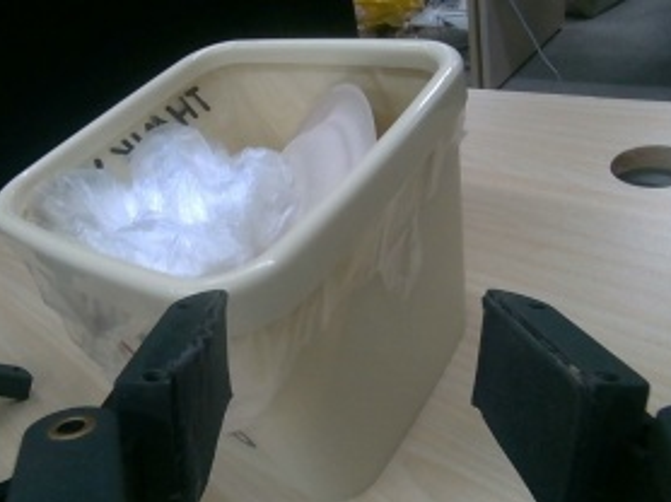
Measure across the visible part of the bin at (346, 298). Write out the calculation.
Actual size ≈ 18.6 cm
Opposite edges: (29, 265), (461, 270)
Size in pixels = √((461 − 29)² + (270 − 265)²) = 432 px
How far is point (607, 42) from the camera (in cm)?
176.1
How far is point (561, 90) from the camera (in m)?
1.632
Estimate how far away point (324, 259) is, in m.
0.152
